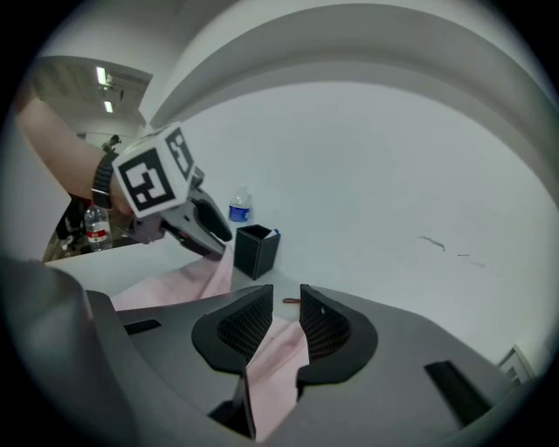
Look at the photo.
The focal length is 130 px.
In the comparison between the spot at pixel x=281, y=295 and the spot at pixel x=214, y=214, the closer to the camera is the spot at pixel x=214, y=214.
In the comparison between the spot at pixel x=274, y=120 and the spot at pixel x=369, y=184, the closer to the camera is the spot at pixel x=369, y=184.
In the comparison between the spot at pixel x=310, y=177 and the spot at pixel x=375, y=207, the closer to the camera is the spot at pixel x=375, y=207.
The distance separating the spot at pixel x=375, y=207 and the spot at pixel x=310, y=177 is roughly 17 cm.
